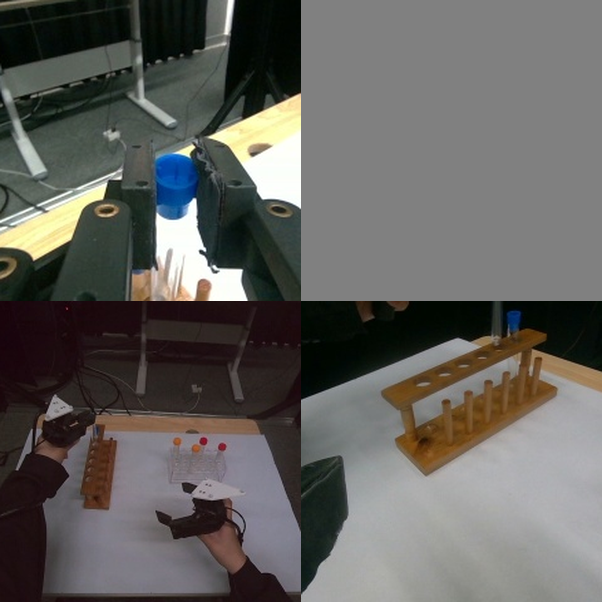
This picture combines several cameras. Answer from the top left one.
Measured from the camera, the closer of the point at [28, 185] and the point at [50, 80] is the point at [28, 185].
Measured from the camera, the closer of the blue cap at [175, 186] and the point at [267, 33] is the blue cap at [175, 186].
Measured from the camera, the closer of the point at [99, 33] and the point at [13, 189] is the point at [13, 189].
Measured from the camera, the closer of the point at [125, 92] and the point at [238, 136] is the point at [238, 136].
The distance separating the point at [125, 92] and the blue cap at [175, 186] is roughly 6.4 ft.
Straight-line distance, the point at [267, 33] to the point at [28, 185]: 4.1 ft.
